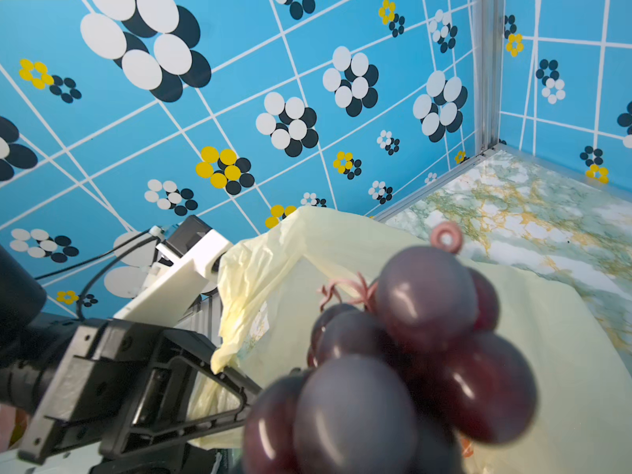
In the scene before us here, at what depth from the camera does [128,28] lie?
37.7 centimetres

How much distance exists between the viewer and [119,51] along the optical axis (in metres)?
0.388

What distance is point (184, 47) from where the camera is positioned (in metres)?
0.400

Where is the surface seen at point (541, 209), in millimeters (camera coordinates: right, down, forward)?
(398, -45, 427)

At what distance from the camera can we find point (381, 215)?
0.636 metres

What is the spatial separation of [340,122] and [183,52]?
0.271 meters

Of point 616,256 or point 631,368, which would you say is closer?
point 631,368

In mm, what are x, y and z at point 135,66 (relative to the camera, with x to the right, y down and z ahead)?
(-254, -227, 400)

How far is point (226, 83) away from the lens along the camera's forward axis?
0.436m

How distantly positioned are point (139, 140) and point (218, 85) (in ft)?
0.490

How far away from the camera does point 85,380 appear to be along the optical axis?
0.493 feet

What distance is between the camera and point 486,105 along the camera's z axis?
566 mm

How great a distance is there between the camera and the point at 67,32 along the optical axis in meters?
0.368

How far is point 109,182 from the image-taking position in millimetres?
472

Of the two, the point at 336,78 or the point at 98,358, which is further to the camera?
the point at 336,78

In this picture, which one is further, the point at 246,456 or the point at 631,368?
the point at 631,368

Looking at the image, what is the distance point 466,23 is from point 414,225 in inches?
15.08

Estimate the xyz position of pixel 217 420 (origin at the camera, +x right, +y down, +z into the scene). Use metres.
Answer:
(-0.059, 0.105, 0.171)

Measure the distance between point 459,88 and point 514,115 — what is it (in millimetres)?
136

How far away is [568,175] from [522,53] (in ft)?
0.776

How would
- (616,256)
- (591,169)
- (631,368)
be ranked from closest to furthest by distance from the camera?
(631,368) → (616,256) → (591,169)

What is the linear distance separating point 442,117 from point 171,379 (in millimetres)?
648

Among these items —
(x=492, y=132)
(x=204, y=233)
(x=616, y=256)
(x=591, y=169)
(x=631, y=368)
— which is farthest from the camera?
(x=492, y=132)
